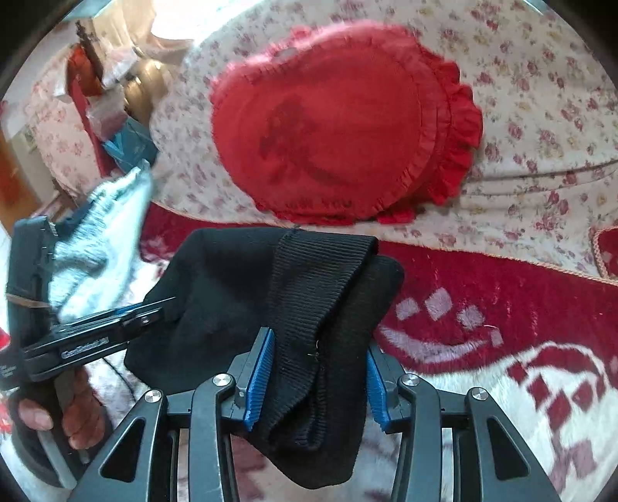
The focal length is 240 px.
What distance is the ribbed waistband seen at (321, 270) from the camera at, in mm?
approximately 121 mm
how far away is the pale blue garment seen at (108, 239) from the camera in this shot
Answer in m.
approximately 0.399 m
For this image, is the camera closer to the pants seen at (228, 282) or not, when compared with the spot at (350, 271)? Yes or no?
no
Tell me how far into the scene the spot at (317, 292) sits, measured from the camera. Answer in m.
approximately 0.115 m
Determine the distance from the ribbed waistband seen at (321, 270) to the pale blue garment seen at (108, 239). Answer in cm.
approximately 55.0 cm
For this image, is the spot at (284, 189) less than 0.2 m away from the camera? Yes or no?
no
